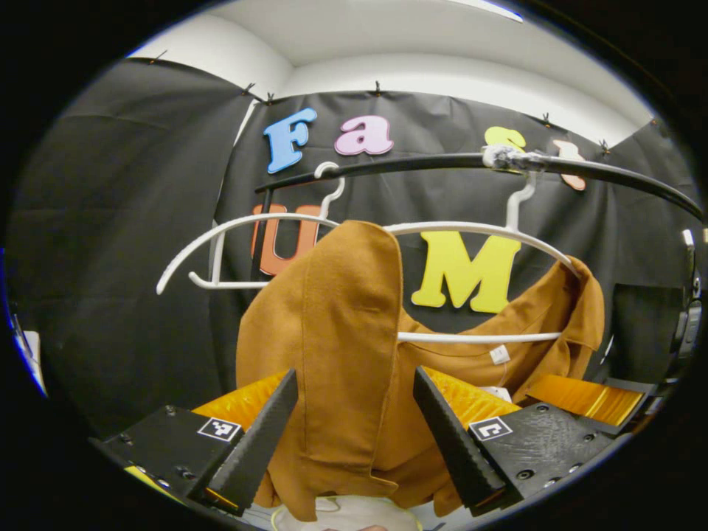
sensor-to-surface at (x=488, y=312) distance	63.0 cm
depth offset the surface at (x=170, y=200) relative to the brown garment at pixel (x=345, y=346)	49.5 cm
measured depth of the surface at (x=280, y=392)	10.5 cm
